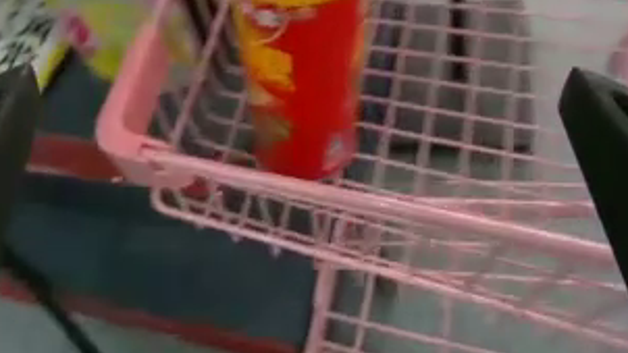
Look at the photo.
So how far away from us is the surface at (121, 140) in this picture? In millimetres, please. A rough figure will do. Leave out the unit.
318
So how far away from us is the surface at (550, 71) in this picture? In millimetres, please. A rough figure will do. Leave out the unit.
1217
So how far away from us is the surface at (310, 15) in this picture? In millimetres, please. A rough figure will do. Leave out the unit.
284
So how far away from us is the surface at (140, 277) in this picture? In millimetres, please. A rough figure will do. Leave out the unit.
958
So how far away from us is the surface at (267, 94) in this picture? In millimetres, please. A rough figure will do. Leave out the unit.
347
So how far away from us is the surface at (545, 82) in this picture? In millimetres, please. A rough figure will do. Leave out the unit.
1222
Tell me the distance between the surface at (545, 82) and the surface at (140, 277). In millimetres, please. A rough figure will do. Leave out the unit.
761
